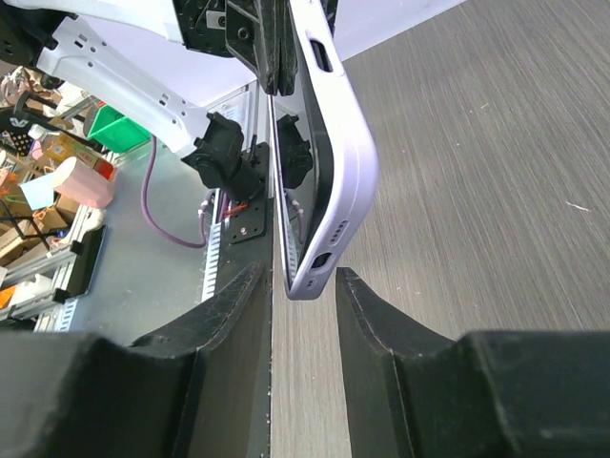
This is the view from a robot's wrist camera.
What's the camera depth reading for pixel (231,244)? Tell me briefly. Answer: 0.602 metres.
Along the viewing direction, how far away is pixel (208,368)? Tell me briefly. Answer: About 0.062 metres.
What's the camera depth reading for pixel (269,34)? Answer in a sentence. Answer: That's 0.165 metres.
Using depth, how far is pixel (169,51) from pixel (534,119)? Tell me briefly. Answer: 0.668 metres or so.
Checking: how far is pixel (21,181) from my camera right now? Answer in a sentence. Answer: It's about 2.720 metres away.
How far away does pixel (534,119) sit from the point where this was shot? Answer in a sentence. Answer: I'd estimate 0.451 metres.
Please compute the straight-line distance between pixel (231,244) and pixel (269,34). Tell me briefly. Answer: ~0.463 metres
